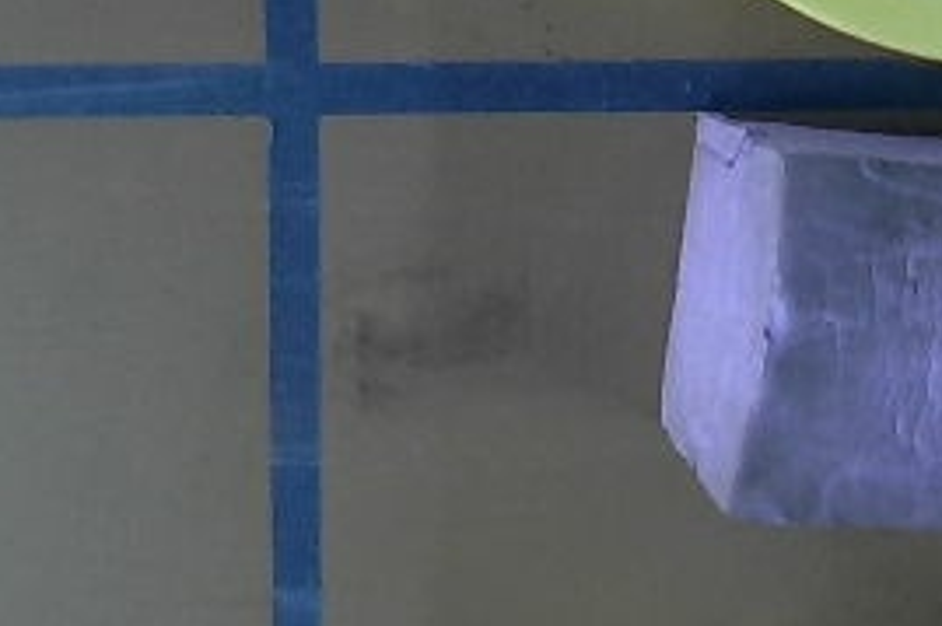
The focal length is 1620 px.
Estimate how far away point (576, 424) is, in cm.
33.0
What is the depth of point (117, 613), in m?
0.334
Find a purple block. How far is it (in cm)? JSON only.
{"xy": [884, 292], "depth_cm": 26.7}
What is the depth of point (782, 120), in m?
0.318
